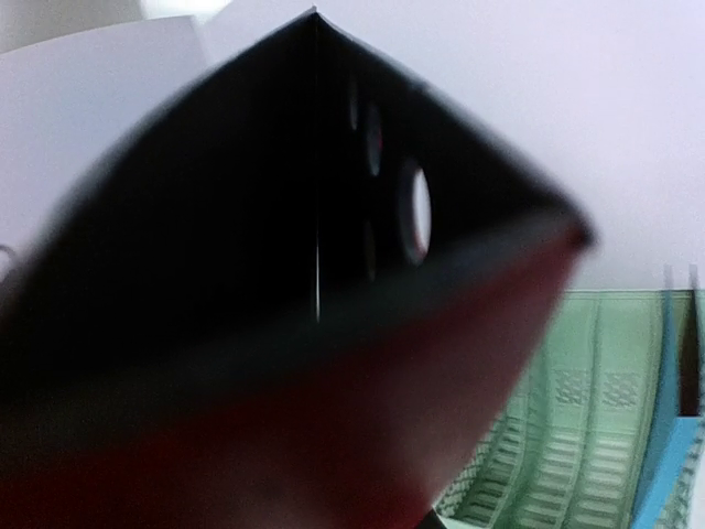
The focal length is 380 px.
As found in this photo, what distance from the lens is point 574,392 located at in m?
0.486

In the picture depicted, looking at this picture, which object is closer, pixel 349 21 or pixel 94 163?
pixel 349 21

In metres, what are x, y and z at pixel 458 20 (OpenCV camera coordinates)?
(0.161, -0.346, 0.442)

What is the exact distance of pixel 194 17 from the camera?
73.9 centimetres

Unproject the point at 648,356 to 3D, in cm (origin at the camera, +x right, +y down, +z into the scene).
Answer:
(40.5, 12.2, 38.3)

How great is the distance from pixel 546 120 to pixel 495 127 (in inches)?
3.10

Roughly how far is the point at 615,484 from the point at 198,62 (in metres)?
1.135

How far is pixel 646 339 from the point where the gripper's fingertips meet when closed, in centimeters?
48.7

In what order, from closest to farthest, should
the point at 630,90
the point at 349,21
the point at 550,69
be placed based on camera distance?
the point at 630,90
the point at 550,69
the point at 349,21

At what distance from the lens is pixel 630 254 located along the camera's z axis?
437 mm

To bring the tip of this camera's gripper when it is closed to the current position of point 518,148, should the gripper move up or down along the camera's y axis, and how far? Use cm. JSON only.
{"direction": "up", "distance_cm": 21.9}

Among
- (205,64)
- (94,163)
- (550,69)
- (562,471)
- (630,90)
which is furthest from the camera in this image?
(205,64)

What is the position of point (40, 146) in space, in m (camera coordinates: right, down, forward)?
(-0.558, -0.218, 0.515)

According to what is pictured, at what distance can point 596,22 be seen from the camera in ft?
1.082

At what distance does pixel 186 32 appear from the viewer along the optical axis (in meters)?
0.722

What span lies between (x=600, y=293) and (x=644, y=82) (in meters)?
0.277

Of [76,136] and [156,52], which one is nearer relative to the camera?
[76,136]

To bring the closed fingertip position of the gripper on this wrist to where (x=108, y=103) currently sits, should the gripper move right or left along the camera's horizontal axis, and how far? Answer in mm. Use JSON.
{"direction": "left", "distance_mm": 470}

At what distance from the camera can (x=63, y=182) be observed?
553mm

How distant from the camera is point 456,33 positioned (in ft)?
1.491

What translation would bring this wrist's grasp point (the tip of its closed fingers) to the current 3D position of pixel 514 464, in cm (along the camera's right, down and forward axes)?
(27.2, 26.6, 41.3)

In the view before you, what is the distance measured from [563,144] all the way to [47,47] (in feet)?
3.028

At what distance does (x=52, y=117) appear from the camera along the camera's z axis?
52.7cm

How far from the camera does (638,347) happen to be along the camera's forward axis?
0.390 metres

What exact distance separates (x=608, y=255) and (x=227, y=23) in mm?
867

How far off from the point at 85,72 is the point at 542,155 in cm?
83.2

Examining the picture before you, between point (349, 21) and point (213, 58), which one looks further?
point (213, 58)
